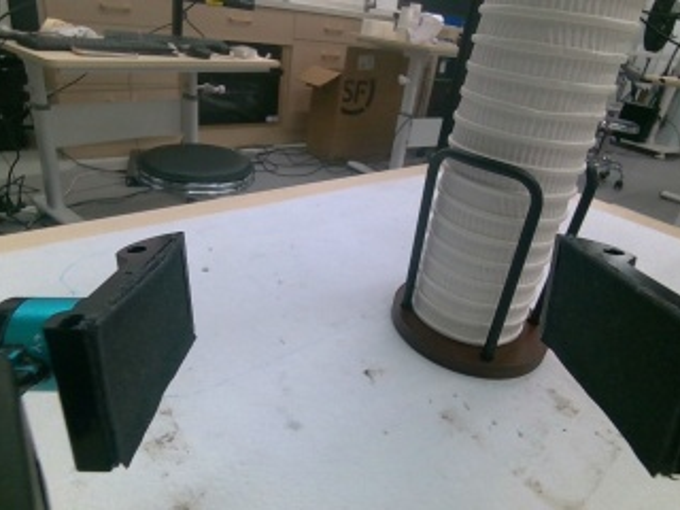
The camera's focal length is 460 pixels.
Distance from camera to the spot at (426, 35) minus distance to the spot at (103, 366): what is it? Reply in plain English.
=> The additional distance from the camera to the spot at (426, 35), beyond the spot at (103, 366), is 2.17 meters.
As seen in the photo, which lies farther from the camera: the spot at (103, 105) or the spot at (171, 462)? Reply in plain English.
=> Of the spot at (103, 105) and the spot at (171, 462), the one farther from the camera is the spot at (103, 105).
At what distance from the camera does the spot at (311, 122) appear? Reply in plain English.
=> From where the picture was taken, the spot at (311, 122) is about 2.85 meters away.
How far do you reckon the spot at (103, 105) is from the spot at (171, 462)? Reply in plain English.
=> Straight-line distance, the spot at (103, 105) to the spot at (171, 462): 1.88 meters.
